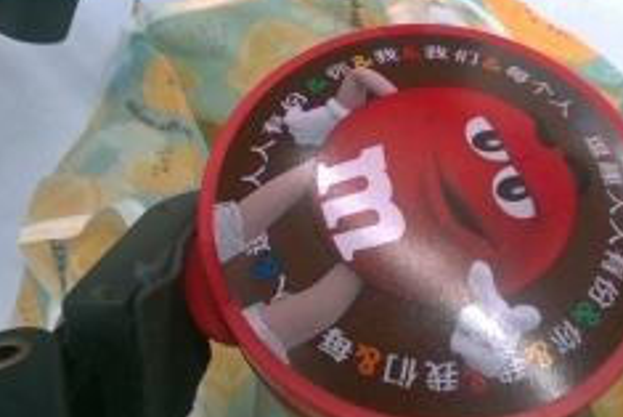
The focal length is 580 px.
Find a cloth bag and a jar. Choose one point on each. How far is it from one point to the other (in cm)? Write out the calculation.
Cloth bag: at (242, 46), depth ≈ 23.6 cm
Jar: at (428, 235), depth ≈ 7.6 cm
Gap across the image ≈ 8.8 cm
Depth gap = 23.6 − 7.6 = 16.0 cm
Total distance = √(gap across the image² + depth gap²) = √(8.8² + 16.0²) = 18.3 cm
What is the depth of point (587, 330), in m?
0.07
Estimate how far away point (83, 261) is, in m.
0.17
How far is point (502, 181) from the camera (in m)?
0.08
